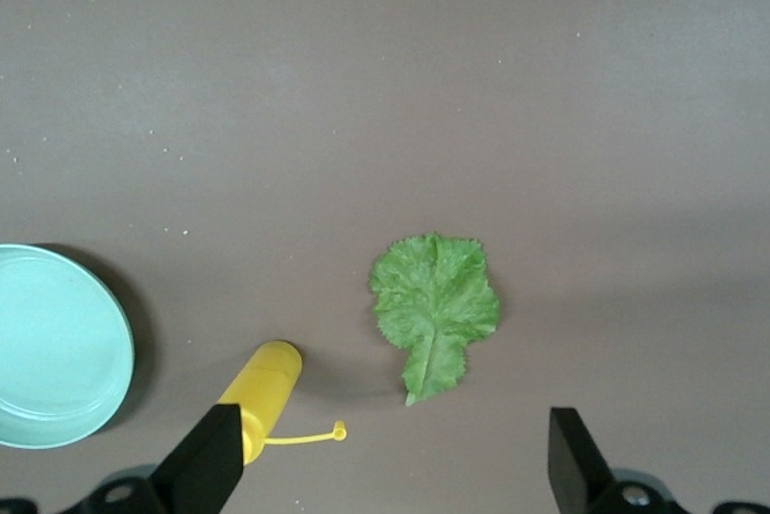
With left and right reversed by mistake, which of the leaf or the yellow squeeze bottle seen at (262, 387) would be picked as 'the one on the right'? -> the yellow squeeze bottle
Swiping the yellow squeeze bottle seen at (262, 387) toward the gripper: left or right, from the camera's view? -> right
